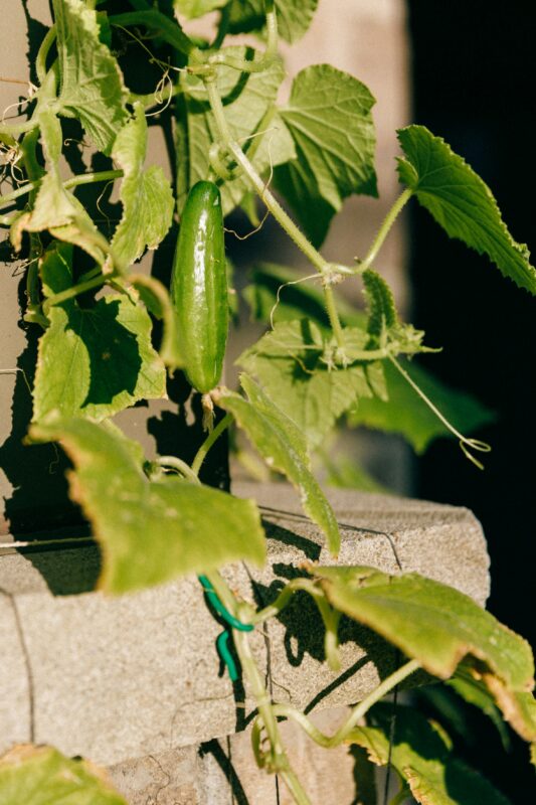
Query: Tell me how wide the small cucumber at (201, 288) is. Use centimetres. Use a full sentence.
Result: The small cucumber at (201, 288) is roughly 3.0 cm across.
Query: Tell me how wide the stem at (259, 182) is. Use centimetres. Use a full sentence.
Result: The stem at (259, 182) is roughly 0.6 cm across.
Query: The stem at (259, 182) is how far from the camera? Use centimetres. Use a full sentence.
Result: Measured from the camera, the stem at (259, 182) is 71.3 cm away.
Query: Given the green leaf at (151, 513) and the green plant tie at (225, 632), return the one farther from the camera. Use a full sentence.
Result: Seen from the camera, of the green leaf at (151, 513) and the green plant tie at (225, 632) the further one is the green plant tie.
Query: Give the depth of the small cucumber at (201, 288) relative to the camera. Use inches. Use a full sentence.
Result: From the lens, the small cucumber at (201, 288) is about 27.4 in away.
